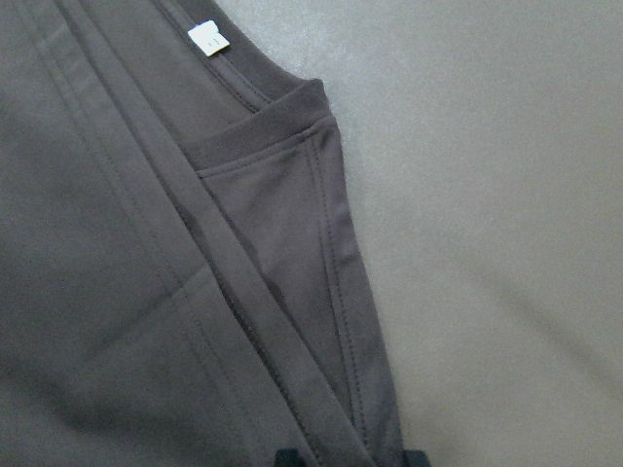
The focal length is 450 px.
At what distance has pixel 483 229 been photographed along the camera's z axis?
0.174 metres

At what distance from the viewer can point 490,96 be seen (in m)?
0.187

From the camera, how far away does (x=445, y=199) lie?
7.05 inches

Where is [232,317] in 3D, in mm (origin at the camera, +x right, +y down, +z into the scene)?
(-32, 34, 179)

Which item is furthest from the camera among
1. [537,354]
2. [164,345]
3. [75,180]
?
[75,180]

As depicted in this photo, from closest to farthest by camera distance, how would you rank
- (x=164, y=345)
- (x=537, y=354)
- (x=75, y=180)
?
(x=537, y=354) → (x=164, y=345) → (x=75, y=180)

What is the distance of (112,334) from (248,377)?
6.1 centimetres

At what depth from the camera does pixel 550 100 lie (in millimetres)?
183

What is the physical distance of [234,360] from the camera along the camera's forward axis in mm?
174

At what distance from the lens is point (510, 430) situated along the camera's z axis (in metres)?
0.155

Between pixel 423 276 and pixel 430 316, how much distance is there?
0.015 meters

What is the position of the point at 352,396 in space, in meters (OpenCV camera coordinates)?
(0.015, 0.060, 0.165)

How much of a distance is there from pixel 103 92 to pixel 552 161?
204 millimetres

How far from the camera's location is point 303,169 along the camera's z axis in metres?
0.192

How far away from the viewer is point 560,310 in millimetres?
162

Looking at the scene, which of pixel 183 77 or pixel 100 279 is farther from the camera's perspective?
pixel 183 77

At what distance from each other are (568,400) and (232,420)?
0.119 meters

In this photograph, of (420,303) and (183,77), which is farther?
(183,77)

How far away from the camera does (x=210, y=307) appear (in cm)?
18.2

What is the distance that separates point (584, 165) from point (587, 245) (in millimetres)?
32

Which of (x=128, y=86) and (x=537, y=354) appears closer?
(x=537, y=354)

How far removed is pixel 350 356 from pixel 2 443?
14.2 cm

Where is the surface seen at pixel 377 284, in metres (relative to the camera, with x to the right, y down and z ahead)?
(0.025, 0.020, 0.175)
